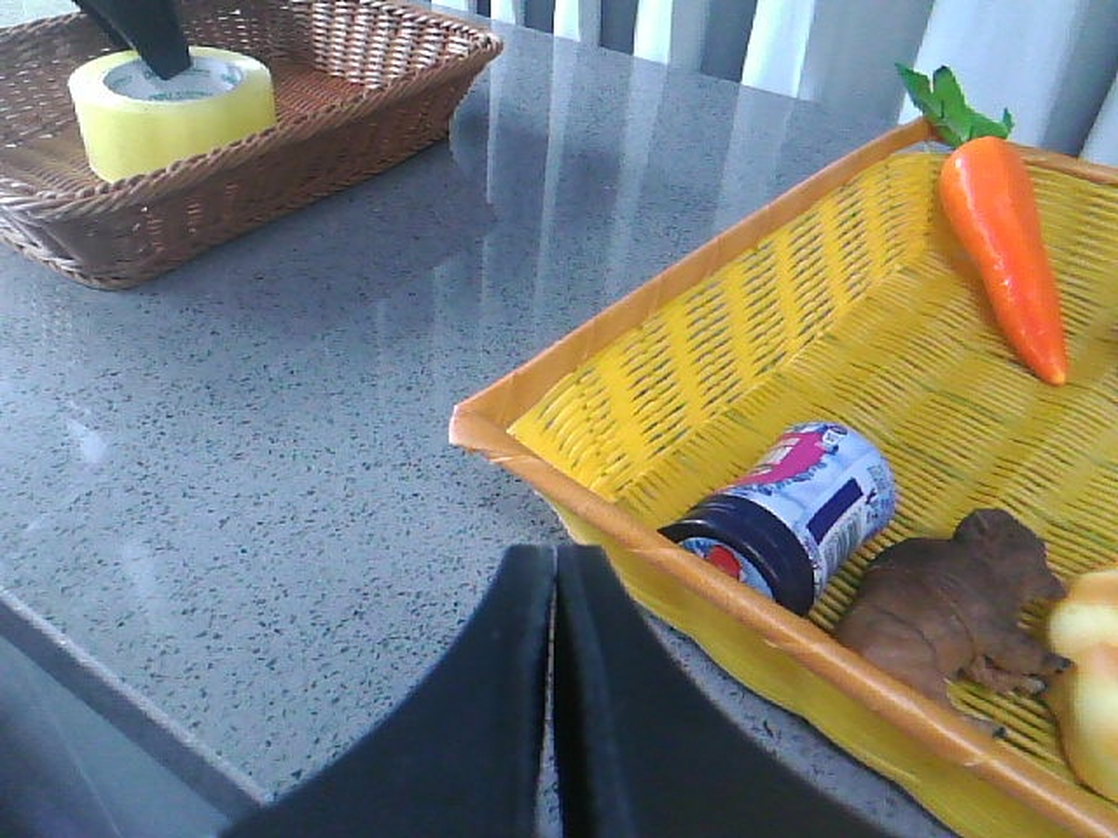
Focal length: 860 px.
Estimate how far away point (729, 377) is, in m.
0.385
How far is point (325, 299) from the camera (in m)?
0.456
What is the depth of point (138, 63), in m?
0.524
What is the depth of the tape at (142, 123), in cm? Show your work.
True size ≈ 11.1 cm
Edges: (78, 126), (269, 76)
Size in the image = √((269 − 78)² + (126 − 76)²) = 197 px
Depth = focal length × true size ÷ size in the image = 860 × 11.1 ÷ 197 = 48.5 cm
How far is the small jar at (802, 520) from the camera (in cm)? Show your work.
True size ≈ 4.0 cm
Edges: (750, 473), (844, 559)
Size in the image = √((844 − 750)² + (559 − 473)²) = 127 px
Depth = focal length × true size ÷ size in the image = 860 × 4.0 ÷ 127 = 27.1 cm
